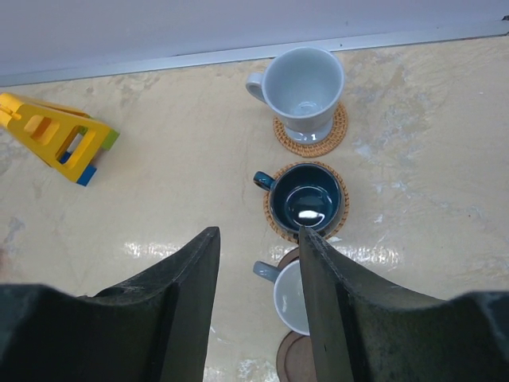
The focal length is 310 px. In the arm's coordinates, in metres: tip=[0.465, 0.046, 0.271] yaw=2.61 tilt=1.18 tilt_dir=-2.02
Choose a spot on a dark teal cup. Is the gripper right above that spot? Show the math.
Dark teal cup: at (306, 198)
Where the gripper would land: (300, 267)
Offset right in the picture ≈ 0.012 m
Offset up in the picture ≈ 0.084 m
Picture right, in the arm's axes = (cos(yaw), sin(yaw)) = (cos(2.61), sin(2.61)) = (-0.862, 0.507)
Picture up, in the arm's axes = (-sin(yaw), cos(yaw)) = (-0.507, -0.862)
Move = offset right × picture right + offset up × picture up = 0.012 × (-0.862, 0.507) + 0.084 × (-0.507, -0.862) = (-0.053, -0.066) m
New position = tip + move = (0.465, 0.046) + (-0.053, -0.066) = (0.412, -0.020) m
Distance to move = √((-0.053)² + (-0.066)²) = 0.085 m
Lined up (within 0.02 m)? 0.085 ≥ 0.02, so no
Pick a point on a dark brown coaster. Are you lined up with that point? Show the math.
Dark brown coaster: at (294, 361)
Where the gripper would land: (300, 267)
Offset right in the picture ≈ -0.010 m
Offset up in the picture ≈ -0.106 m
Picture right, in the arm's axes = (cos(yaw), sin(yaw)) = (cos(2.61), sin(2.61)) = (-0.862, 0.507)
Picture up, in the arm's axes = (-sin(yaw), cos(yaw)) = (-0.507, -0.862)
Move = offset right × picture right + offset up × picture up = -0.010 × (-0.862, 0.507) + (-0.106) × (-0.507, -0.862) = (0.062, 0.086) m
New position = tip + move = (0.465, 0.046) + (0.062, 0.086) = (0.527, 0.132) m
Distance to move = √(0.062² + 0.086²) = 0.106 m
Lined up (within 0.02 m)? 0.106 ≥ 0.02, so no
